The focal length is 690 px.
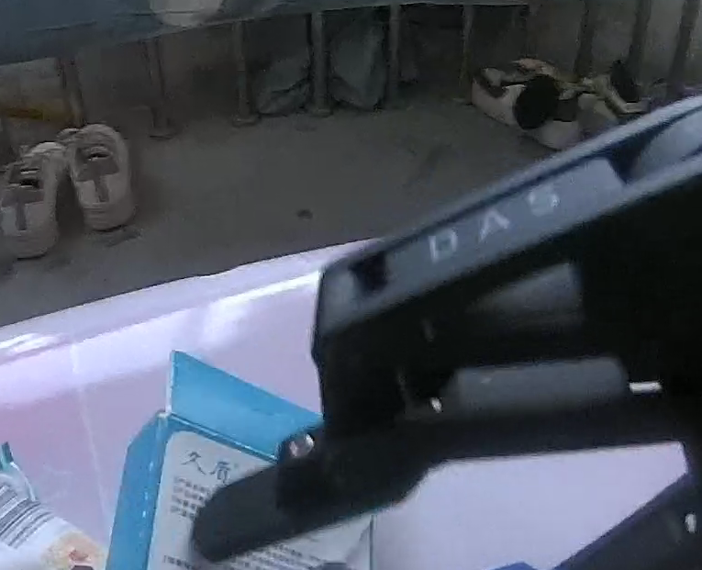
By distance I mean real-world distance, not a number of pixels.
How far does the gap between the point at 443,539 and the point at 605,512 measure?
61 millimetres

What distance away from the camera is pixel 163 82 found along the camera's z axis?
118.4 cm

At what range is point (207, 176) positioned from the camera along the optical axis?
1.11m

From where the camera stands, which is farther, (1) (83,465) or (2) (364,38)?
(2) (364,38)

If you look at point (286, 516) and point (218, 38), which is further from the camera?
point (218, 38)

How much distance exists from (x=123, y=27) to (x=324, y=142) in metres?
0.40

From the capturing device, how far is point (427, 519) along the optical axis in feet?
0.70

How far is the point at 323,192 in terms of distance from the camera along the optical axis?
1.08 m

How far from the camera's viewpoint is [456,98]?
1.34 metres

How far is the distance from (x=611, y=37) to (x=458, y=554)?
1411 millimetres

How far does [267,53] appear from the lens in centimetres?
120.8

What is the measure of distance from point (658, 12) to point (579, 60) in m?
0.25

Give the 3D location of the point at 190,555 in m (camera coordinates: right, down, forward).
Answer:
(-0.033, 0.056, 0.131)

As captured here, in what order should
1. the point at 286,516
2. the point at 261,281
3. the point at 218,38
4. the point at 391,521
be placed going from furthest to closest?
1. the point at 218,38
2. the point at 261,281
3. the point at 391,521
4. the point at 286,516

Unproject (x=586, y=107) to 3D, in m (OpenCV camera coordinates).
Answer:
(0.463, -0.354, 1.247)

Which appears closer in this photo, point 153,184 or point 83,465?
point 83,465

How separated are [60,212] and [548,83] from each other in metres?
0.90

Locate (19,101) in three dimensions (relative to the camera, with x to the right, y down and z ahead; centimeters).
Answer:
(-58.0, -36.0, 111.6)

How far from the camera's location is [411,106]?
52.05 inches

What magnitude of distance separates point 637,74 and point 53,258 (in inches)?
49.82

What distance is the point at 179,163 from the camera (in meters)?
1.13

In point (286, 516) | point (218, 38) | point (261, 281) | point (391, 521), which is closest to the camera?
point (286, 516)

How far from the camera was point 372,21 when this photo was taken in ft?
3.93
